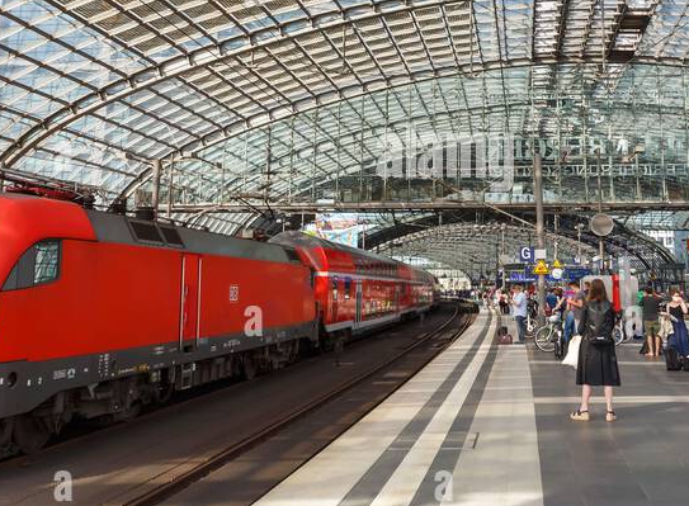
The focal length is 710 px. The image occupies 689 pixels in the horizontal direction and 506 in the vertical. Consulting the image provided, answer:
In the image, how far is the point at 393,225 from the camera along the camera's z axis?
7118 cm

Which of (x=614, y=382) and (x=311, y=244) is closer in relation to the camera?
(x=614, y=382)

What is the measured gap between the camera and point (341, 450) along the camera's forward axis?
8.62 m

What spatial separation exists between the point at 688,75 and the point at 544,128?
9664 millimetres

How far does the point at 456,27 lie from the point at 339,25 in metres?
7.05

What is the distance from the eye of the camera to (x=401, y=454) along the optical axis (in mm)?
8122

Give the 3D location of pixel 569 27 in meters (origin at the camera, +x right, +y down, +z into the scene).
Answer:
(12.18, -12.16, 36.24)

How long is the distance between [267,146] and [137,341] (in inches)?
1530

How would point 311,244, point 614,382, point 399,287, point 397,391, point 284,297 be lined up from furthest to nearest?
1. point 399,287
2. point 311,244
3. point 284,297
4. point 397,391
5. point 614,382

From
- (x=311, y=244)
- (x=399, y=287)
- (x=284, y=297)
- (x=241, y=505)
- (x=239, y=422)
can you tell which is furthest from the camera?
(x=399, y=287)

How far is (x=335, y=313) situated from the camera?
81.8ft

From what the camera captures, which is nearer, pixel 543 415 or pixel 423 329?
pixel 543 415

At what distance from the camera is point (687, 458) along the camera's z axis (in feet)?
22.6

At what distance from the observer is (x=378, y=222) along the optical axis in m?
66.2

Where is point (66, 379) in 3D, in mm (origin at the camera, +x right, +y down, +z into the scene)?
(-3301, 1524, 9384)

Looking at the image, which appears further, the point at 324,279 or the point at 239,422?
the point at 324,279

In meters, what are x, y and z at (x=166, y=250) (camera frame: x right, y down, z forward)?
(-2.78, -0.07, 12.13)

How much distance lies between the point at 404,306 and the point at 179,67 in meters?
17.2

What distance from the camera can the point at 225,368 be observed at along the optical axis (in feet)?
50.8

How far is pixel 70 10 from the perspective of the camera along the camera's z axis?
2913 centimetres

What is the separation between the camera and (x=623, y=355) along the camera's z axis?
1881 cm

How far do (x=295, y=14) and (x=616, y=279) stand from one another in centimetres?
1971

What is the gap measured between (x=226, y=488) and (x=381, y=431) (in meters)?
2.79
